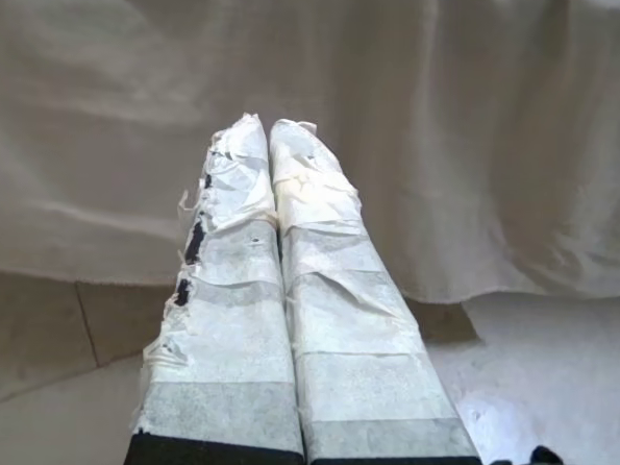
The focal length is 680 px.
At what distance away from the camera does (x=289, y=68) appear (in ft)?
1.28

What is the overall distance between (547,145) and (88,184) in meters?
0.30

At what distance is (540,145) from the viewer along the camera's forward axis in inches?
18.68

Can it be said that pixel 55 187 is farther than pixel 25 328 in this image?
No

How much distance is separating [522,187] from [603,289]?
0.509ft

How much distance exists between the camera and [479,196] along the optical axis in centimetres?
52.0

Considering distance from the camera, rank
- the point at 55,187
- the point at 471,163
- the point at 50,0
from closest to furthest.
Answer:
the point at 50,0, the point at 55,187, the point at 471,163

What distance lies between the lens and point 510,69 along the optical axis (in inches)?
16.56

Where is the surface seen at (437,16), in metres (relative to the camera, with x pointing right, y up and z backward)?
(0.070, 0.121, -0.385)

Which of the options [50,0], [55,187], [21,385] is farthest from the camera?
[21,385]

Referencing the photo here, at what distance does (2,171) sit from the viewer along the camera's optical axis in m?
0.40

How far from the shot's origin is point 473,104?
0.44m

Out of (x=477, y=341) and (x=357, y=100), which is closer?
(x=357, y=100)

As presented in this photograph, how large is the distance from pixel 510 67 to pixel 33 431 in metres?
0.57

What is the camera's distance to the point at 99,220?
1.401ft

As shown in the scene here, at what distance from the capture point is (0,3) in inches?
13.39

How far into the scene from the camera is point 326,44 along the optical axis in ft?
1.26

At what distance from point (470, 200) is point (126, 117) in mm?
267

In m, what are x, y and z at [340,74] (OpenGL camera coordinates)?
(0.017, 0.093, -0.402)

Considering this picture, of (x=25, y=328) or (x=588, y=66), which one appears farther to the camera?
(x=25, y=328)

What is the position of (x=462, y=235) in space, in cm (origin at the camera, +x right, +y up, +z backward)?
(11.6, -0.1, -55.5)

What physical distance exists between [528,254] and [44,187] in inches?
15.23

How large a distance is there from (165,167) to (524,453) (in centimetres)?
53.1
